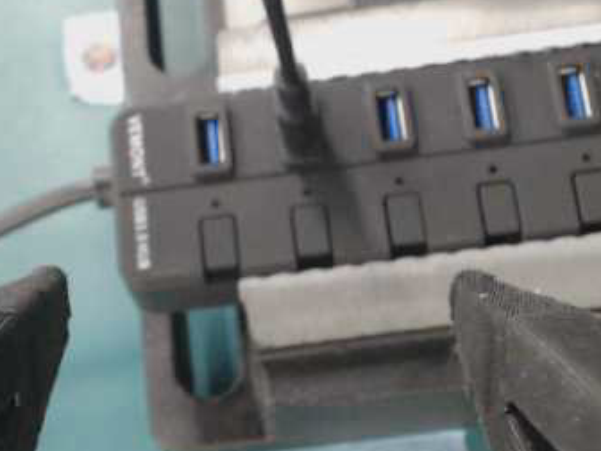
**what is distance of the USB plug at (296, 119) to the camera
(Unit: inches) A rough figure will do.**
I'd estimate 10 inches.

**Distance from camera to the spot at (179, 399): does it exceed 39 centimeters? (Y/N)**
N

